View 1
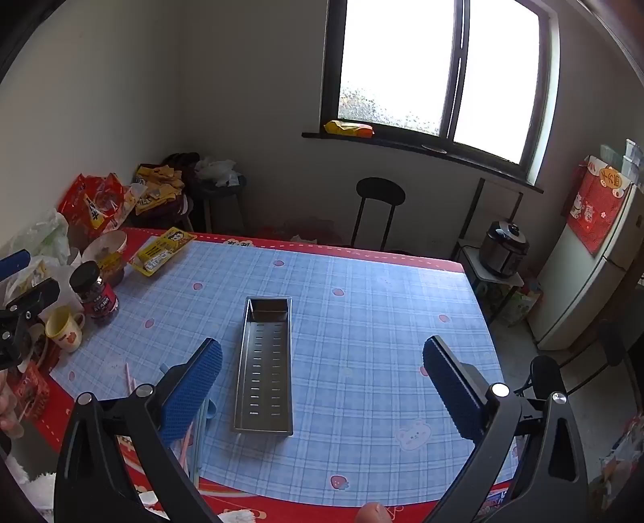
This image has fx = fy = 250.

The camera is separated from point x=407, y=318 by 55 centimeters.
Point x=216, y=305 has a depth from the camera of 54 centimeters.
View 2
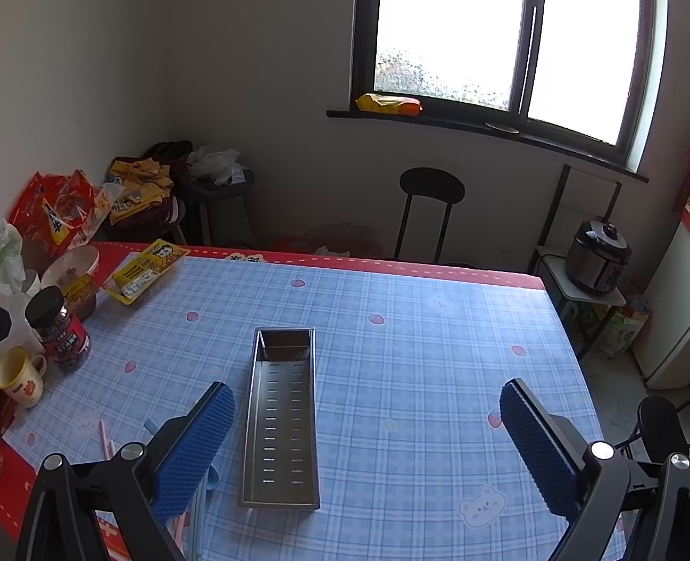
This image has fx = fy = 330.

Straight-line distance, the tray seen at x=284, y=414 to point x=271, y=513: 15 centimeters.
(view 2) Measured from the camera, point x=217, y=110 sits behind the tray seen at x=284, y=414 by 77 centimeters.
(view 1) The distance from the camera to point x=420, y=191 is 130 centimeters.
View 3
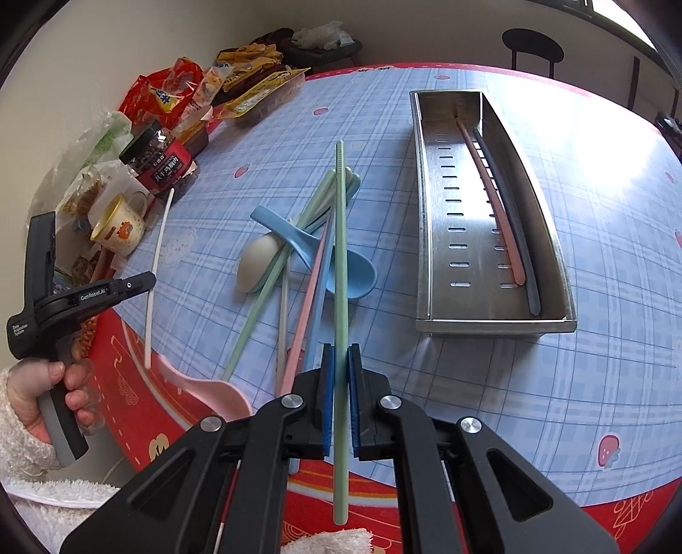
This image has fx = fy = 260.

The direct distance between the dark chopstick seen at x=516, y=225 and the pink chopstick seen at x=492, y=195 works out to 4 centimeters.
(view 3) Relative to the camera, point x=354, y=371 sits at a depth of 10 centimeters.
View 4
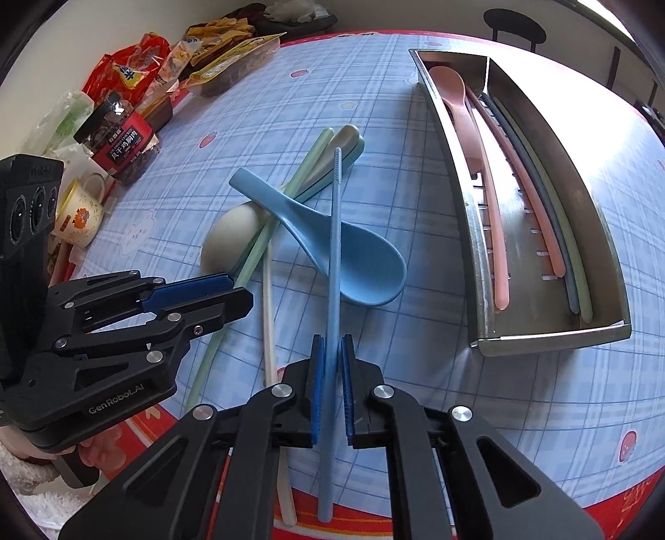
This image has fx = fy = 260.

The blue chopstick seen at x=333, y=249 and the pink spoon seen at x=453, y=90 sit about 20 centimeters from each other.
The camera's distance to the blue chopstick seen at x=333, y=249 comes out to 13 centimeters.
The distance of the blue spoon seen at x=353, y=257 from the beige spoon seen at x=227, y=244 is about 8 centimeters.
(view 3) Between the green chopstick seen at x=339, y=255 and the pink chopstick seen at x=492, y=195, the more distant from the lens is the pink chopstick.
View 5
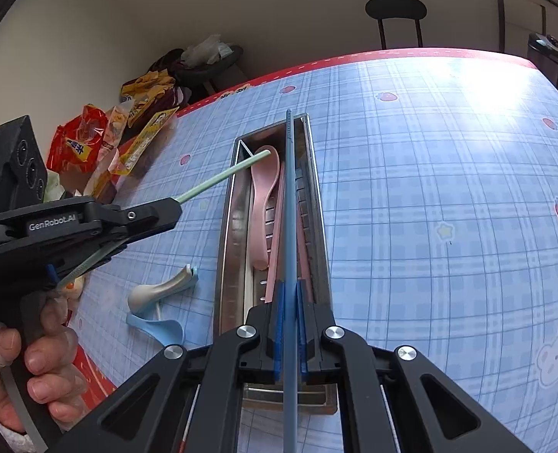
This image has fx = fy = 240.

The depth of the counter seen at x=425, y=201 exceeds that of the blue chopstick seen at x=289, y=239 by 6 centimeters.
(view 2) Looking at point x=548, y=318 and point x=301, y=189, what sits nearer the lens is point x=548, y=318.
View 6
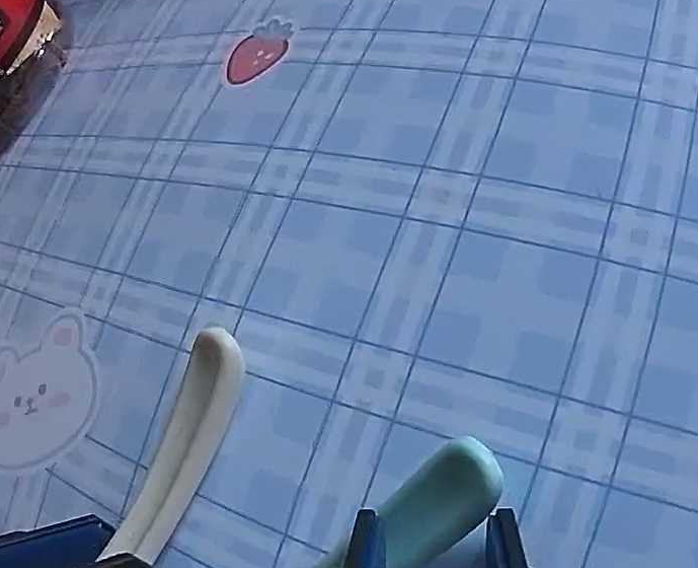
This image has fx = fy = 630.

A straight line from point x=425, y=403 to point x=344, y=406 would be 2 centimeters long.
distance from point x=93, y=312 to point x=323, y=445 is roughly 10 centimeters
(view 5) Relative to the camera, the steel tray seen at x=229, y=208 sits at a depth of 23 centimeters.
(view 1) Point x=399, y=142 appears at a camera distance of 115 centimeters.
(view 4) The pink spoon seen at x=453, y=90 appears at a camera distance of 17 centimeters.
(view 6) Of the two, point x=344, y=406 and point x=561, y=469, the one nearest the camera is point x=561, y=469.
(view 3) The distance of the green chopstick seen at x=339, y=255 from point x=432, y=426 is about 10 centimeters.
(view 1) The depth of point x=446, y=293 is 61 centimeters.
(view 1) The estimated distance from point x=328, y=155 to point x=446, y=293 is 96 centimeters.
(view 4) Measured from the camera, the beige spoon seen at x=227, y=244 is 15 centimeters away.
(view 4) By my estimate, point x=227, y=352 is 15 centimeters from the camera.
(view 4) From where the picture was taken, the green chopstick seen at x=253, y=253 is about 15 centimeters away.
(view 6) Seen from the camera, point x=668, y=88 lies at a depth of 15 centimeters.
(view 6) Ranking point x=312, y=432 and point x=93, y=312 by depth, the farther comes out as point x=93, y=312.
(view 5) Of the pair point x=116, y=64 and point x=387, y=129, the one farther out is point x=116, y=64.
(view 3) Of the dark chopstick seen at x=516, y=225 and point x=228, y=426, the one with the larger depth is the dark chopstick seen at x=516, y=225.
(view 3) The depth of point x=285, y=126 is 37 centimeters.
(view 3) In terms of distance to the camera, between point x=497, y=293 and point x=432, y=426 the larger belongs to point x=497, y=293.
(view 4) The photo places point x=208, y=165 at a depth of 23 centimeters.
